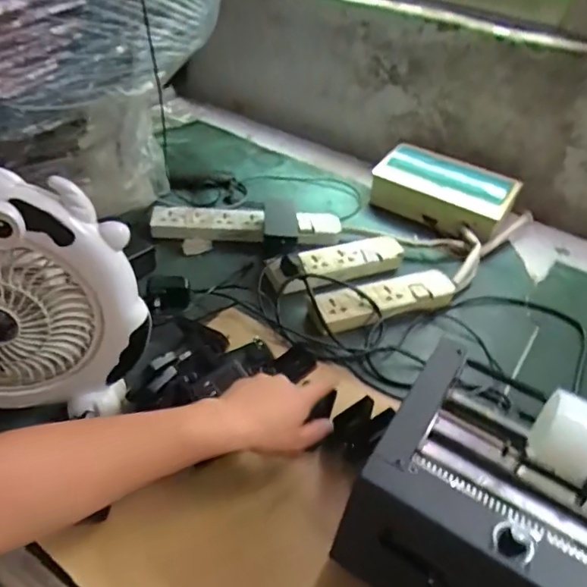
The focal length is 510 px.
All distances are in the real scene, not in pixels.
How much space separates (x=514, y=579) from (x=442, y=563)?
0.165ft

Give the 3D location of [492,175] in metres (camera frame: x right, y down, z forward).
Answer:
(0.377, -0.223, 0.967)

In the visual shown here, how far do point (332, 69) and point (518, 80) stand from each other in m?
0.399

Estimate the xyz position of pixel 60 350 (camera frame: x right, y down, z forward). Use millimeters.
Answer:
(-230, 56, 504)

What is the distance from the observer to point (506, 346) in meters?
0.732

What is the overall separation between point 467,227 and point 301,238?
297mm

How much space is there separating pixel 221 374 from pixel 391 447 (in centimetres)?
23.1

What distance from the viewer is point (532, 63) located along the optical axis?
885 mm

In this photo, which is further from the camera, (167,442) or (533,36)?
(533,36)

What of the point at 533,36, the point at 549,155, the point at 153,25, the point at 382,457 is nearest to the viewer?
the point at 382,457

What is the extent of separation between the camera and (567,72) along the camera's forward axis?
33.96 inches

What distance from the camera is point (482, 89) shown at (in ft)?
3.157

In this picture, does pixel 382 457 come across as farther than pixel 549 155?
No

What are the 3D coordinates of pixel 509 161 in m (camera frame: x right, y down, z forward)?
(0.424, -0.260, 1.004)

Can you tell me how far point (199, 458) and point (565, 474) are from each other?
0.308m

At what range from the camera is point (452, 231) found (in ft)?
2.939

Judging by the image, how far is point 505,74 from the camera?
923 millimetres

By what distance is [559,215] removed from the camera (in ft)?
3.120

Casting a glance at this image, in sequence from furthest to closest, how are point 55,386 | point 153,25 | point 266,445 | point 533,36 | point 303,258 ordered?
point 533,36
point 303,258
point 153,25
point 55,386
point 266,445

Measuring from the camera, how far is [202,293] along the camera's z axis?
0.702 metres

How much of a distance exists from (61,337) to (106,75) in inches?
11.76

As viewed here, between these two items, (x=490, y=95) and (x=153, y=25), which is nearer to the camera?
(x=153, y=25)

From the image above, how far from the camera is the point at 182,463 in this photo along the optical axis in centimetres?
43.1
